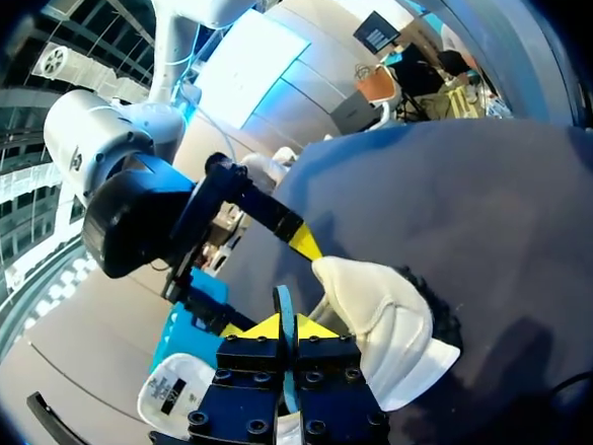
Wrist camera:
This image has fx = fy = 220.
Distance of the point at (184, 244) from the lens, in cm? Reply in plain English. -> The point at (184, 244) has a depth from the camera of 15.1 cm.
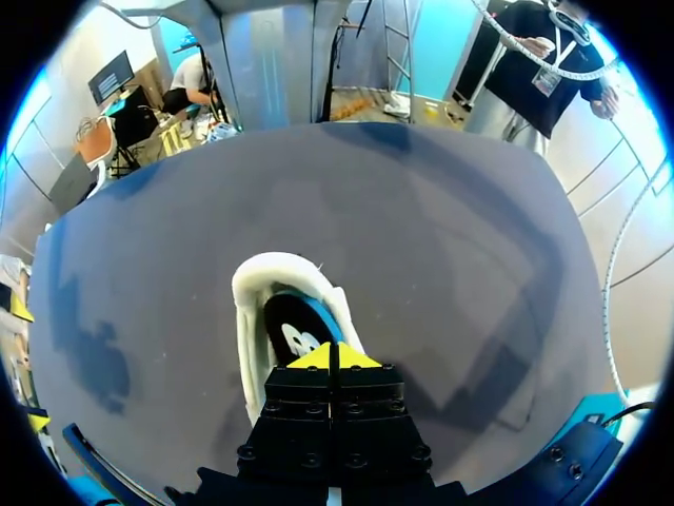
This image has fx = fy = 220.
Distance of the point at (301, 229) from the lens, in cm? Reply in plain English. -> The point at (301, 229) has a depth from the camera of 24.2 cm.
